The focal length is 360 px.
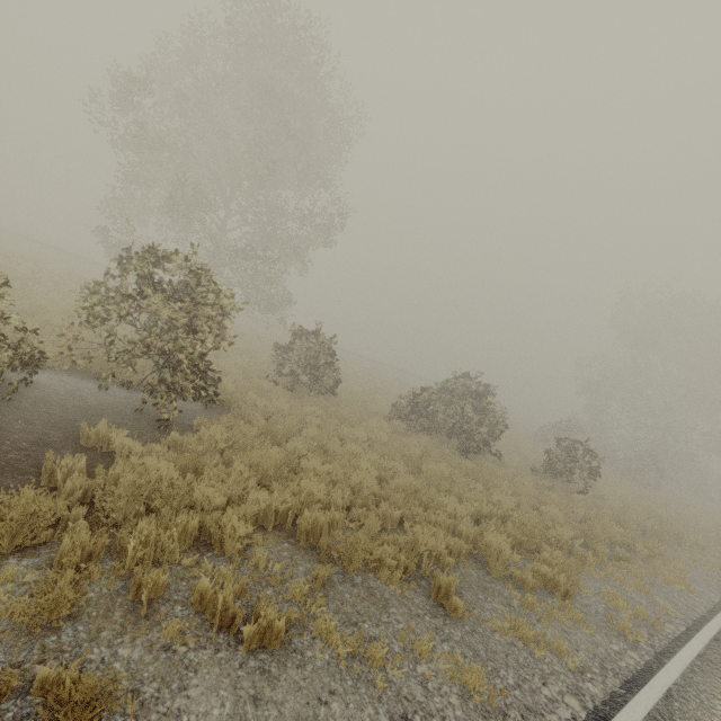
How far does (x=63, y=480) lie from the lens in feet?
15.6

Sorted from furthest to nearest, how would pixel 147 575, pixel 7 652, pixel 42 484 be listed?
pixel 42 484
pixel 147 575
pixel 7 652

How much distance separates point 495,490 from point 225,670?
8956 mm

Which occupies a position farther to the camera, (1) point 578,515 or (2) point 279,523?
(1) point 578,515

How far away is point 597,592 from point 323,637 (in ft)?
21.8

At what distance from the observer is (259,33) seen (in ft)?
57.8

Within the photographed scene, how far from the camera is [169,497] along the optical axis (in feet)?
16.1

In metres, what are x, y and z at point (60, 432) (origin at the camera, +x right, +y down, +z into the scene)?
(-5.07, 1.21, 6.09)

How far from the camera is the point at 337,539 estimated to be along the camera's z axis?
5.74 meters

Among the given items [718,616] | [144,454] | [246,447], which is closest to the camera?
[144,454]

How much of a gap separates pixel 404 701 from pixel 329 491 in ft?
12.4

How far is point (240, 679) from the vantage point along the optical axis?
10.1 feet

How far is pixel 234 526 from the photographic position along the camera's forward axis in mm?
4414

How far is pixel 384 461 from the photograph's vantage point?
10750mm

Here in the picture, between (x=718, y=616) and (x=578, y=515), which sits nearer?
(x=718, y=616)

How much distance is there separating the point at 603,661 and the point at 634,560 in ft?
22.5

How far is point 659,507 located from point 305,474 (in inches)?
924

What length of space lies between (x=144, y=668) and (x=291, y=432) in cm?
670

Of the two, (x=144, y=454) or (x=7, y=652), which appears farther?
(x=144, y=454)

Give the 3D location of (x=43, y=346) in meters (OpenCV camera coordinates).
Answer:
(-7.72, -0.34, 8.77)

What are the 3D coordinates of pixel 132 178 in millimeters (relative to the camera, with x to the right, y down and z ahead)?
(-12142, -9684, 19188)

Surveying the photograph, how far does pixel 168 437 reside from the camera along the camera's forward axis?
6.83m

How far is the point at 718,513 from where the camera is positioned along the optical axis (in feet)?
90.4
